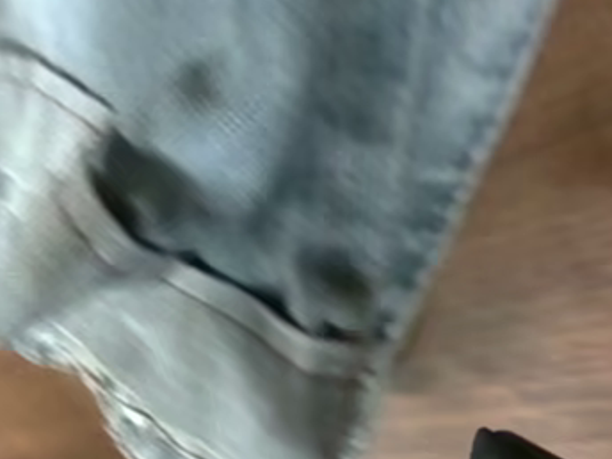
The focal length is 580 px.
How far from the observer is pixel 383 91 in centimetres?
13.3

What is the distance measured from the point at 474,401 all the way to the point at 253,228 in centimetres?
7.2

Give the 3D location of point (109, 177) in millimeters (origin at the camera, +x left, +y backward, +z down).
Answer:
(54, -152, -14)

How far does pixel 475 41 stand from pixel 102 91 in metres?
0.090

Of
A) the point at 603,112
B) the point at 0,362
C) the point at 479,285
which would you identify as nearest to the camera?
the point at 603,112

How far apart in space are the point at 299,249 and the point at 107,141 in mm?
59

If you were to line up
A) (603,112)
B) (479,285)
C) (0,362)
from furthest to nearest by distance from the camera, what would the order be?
1. (0,362)
2. (479,285)
3. (603,112)

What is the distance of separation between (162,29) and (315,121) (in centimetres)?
4.3

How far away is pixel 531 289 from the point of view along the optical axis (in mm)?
139

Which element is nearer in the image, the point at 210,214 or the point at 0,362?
the point at 210,214

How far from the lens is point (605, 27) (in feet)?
0.378

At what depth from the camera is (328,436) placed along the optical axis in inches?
6.93

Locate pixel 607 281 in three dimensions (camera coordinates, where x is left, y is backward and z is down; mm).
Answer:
(-61, -131, 11)

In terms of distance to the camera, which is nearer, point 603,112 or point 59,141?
point 603,112

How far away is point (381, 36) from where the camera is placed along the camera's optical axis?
0.128 meters

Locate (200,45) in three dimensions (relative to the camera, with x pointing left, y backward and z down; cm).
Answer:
(2.5, -13.5, -4.4)

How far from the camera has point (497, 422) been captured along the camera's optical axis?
0.513 feet

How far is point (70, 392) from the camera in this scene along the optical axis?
10.07 inches

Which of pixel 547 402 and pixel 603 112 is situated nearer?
pixel 603 112

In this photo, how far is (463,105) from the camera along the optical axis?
0.427ft

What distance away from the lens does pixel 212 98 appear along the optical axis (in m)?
0.139

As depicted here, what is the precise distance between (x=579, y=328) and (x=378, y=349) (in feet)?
0.159

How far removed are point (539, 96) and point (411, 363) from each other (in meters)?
0.075
